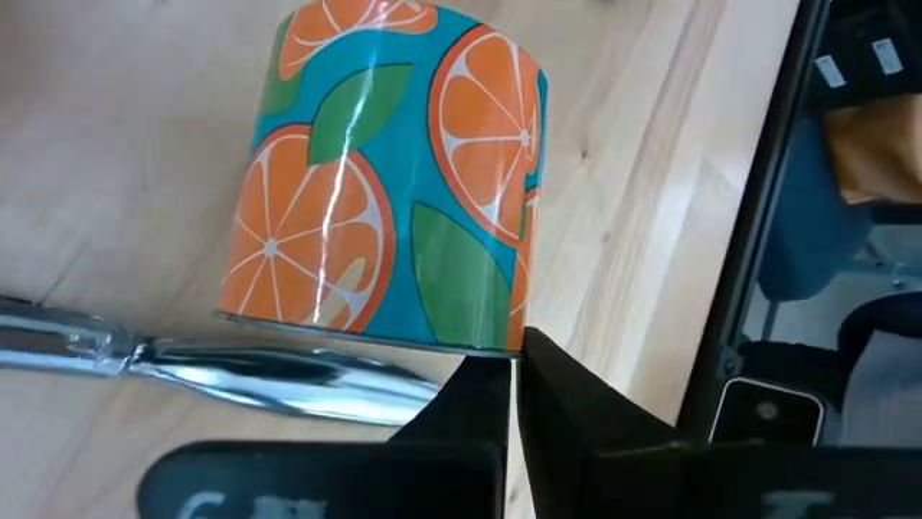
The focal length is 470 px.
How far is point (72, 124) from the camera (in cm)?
11.2
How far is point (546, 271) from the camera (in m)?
0.194
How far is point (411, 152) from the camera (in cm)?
7.7
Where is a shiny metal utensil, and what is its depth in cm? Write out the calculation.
Location: (283, 379)
Opposite edges: (211, 395), (220, 340)
Span in the image = √((220 - 211)² + (395 - 340)²) = 56 px
Physical span ≈ 1.5 cm
Depth = focal length · physical span / span in the image = 470 · 1.5 / 56 = 12.6 cm
